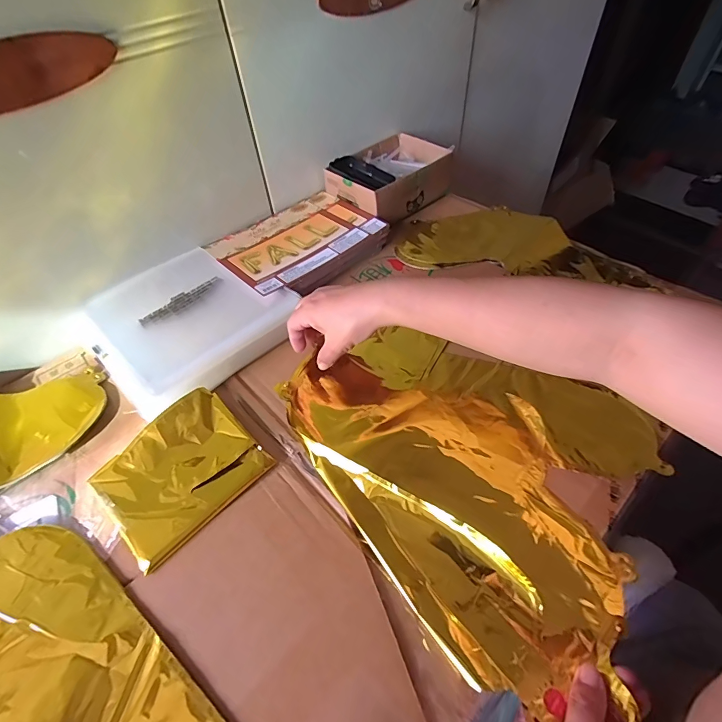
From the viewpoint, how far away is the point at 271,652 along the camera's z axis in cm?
30.5

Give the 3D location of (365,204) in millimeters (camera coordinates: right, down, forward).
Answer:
(7, -246, 627)

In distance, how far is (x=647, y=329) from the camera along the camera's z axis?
282mm

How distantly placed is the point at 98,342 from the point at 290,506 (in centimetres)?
33.6

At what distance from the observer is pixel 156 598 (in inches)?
13.02

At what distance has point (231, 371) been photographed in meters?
0.474

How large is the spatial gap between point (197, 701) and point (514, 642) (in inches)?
9.32

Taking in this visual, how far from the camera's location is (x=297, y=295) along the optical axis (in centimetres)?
51.1

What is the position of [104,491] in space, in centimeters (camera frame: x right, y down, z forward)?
(-24.9, 12.6, 38.5)

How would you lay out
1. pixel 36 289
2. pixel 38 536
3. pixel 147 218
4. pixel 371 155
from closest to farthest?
pixel 38 536 → pixel 36 289 → pixel 147 218 → pixel 371 155

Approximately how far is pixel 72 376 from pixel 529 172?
1.236 meters

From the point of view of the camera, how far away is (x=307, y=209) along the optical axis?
2.149ft

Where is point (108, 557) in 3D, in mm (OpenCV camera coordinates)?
(-224, 175, 353)

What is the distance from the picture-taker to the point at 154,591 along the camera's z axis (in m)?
0.334

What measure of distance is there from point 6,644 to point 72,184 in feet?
1.481

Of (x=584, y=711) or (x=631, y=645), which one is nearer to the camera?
(x=584, y=711)

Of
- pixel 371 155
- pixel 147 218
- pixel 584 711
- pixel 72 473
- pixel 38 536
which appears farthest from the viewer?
pixel 371 155

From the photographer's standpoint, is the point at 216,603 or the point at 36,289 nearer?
the point at 216,603

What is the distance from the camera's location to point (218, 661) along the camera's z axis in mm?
303

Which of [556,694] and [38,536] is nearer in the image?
[556,694]

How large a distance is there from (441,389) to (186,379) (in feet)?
0.941

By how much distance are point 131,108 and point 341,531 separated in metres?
0.515

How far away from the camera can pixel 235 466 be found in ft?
1.285
